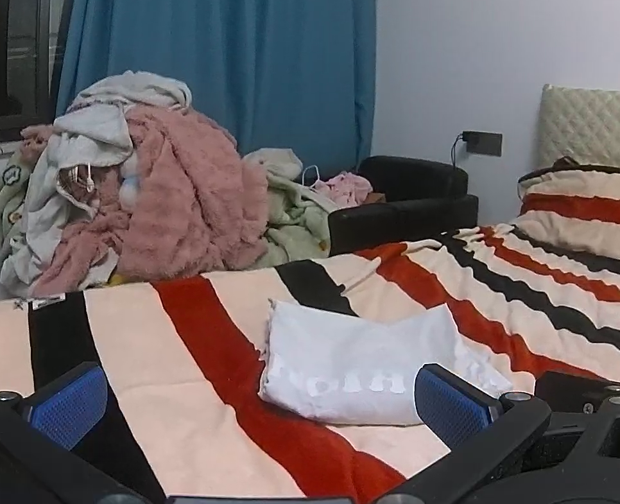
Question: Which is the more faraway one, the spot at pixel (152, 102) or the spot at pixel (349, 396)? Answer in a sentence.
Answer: The spot at pixel (152, 102) lies farther out.

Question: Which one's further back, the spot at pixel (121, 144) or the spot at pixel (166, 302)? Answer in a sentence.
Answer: I think the spot at pixel (121, 144).

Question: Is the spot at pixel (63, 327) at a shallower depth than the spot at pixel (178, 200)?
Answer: Yes

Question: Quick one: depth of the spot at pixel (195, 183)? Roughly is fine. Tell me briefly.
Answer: Somewhere near 4 ft.

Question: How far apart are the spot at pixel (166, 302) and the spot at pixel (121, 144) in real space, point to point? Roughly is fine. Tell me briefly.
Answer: ~2 ft

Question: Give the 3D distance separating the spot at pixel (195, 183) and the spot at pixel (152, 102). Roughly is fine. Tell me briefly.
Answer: Approximately 1 ft.

